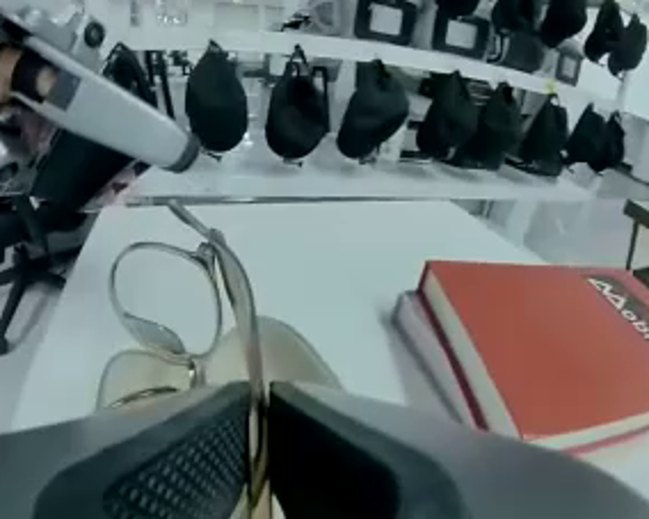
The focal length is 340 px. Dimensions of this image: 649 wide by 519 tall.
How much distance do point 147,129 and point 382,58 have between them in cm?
81.5

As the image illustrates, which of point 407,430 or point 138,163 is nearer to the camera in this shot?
point 407,430

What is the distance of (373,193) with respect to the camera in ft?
3.371

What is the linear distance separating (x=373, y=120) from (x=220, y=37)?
1.345ft

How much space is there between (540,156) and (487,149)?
299 mm

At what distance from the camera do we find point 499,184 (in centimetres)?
123.9

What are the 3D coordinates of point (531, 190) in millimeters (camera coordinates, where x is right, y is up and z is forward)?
(826, 249, 1280)

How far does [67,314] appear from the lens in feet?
0.886

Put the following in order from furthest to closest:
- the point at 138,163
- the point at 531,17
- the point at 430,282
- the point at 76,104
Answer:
the point at 531,17, the point at 430,282, the point at 138,163, the point at 76,104

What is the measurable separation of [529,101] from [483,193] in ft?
1.163

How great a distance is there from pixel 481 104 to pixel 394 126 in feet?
1.102

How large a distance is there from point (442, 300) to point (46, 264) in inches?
60.16

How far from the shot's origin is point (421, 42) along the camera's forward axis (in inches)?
38.17

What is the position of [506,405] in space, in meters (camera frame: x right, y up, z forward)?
(0.103, -0.083, 0.185)

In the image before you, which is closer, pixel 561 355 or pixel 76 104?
pixel 76 104

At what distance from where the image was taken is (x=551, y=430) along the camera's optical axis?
170 mm

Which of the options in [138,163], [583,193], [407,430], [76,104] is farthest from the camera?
[583,193]

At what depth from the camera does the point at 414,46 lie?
975 millimetres

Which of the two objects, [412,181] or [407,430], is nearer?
[407,430]

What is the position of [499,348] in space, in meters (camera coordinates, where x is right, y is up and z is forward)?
(0.116, -0.060, 0.223)

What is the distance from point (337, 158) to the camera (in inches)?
43.00

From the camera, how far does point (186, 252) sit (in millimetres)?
360

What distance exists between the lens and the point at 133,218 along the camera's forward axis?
1.412 ft
